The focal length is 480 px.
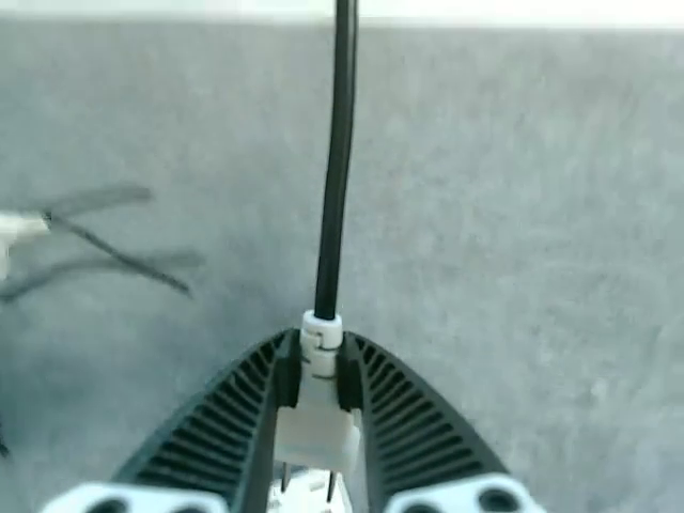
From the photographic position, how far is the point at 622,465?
218 mm

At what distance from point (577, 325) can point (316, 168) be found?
0.192 metres

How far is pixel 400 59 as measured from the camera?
0.372 metres

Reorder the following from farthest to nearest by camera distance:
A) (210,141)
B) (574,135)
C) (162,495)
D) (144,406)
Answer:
(210,141) → (574,135) → (144,406) → (162,495)

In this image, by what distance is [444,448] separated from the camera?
8.8cm

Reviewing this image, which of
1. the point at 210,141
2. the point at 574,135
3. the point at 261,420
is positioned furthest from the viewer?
the point at 210,141

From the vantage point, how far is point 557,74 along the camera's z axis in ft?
1.105

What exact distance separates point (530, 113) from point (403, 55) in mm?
111

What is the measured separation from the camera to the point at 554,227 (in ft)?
0.940

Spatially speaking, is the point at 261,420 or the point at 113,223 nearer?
the point at 261,420

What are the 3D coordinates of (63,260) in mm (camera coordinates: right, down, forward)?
(-205, 2, 342)

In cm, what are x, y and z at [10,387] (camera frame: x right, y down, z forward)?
(-21.5, 8.2, 30.1)

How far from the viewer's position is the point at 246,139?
362mm

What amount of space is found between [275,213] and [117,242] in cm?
11.6

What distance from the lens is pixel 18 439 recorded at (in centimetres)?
28.2

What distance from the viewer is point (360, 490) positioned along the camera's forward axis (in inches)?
9.10

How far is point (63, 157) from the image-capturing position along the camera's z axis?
0.394 meters

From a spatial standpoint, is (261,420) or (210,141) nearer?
(261,420)

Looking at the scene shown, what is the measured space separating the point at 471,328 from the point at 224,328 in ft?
0.474

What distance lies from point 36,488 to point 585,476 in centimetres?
28.7

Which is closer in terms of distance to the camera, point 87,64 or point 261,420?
point 261,420

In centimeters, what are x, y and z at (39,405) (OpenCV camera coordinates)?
(-19.0, 9.0, 29.1)

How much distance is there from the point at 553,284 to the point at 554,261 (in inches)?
0.60
